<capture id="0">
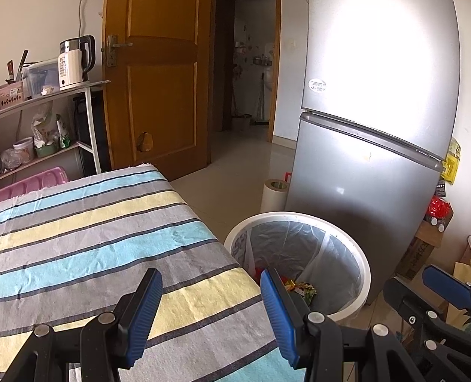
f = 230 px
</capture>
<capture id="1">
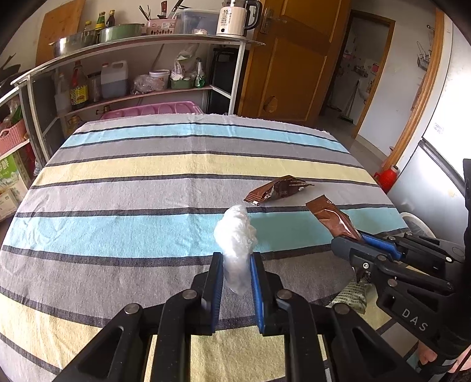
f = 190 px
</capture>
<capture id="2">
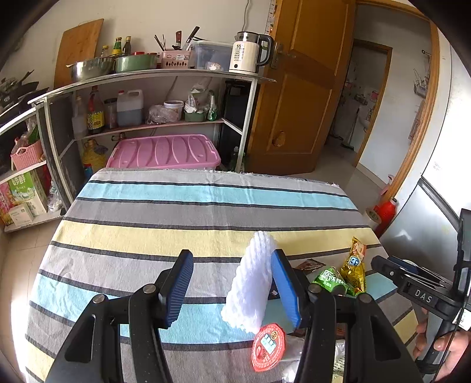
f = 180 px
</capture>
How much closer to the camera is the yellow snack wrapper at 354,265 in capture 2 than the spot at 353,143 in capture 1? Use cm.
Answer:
183.5
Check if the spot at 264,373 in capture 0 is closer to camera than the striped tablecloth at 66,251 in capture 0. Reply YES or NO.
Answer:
YES
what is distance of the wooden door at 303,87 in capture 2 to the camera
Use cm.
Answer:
96.2
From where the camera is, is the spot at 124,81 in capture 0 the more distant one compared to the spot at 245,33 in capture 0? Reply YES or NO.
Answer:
NO
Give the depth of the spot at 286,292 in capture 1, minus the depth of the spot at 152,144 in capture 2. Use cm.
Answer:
-76.7
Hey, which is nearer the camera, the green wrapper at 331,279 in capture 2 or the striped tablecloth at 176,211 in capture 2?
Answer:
green wrapper
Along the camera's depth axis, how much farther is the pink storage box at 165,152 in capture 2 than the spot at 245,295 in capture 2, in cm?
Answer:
64.8
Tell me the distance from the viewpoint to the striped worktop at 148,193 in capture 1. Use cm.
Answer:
18.0
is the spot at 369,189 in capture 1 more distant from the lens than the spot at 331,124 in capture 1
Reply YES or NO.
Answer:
NO
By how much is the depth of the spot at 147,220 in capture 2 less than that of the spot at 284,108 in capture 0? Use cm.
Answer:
218.4
